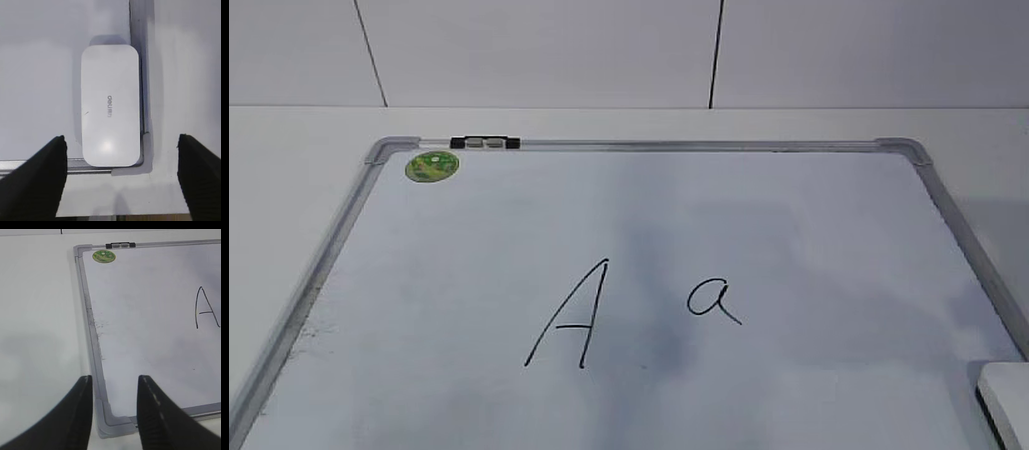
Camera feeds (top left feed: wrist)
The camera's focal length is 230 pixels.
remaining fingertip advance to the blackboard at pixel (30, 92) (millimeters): 154
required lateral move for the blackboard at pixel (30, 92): left
